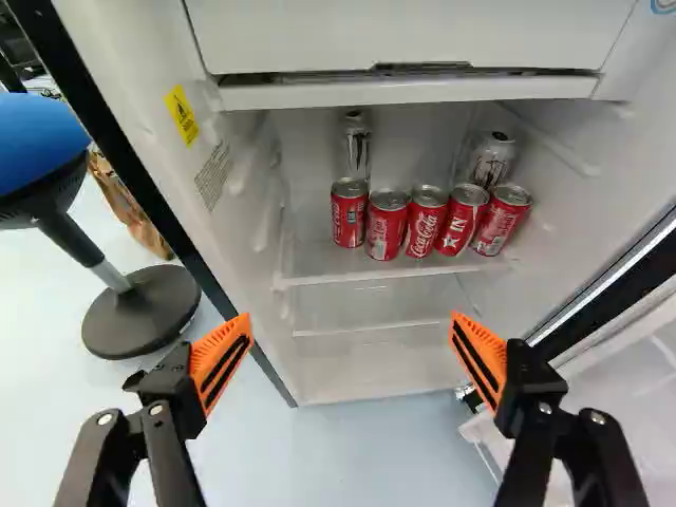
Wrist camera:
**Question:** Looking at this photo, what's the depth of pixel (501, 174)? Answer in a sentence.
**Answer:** Along the camera's viewing axis, pixel (501, 174) is 37.6 cm out.

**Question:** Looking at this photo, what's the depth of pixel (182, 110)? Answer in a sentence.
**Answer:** Along the camera's viewing axis, pixel (182, 110) is 16.9 cm out.

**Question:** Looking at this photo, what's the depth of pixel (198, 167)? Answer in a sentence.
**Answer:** Along the camera's viewing axis, pixel (198, 167) is 18.7 cm out.

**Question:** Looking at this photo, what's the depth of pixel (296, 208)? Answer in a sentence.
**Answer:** Along the camera's viewing axis, pixel (296, 208) is 57.3 cm out.

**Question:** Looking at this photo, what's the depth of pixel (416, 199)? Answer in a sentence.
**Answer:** Along the camera's viewing axis, pixel (416, 199) is 34.9 cm out.

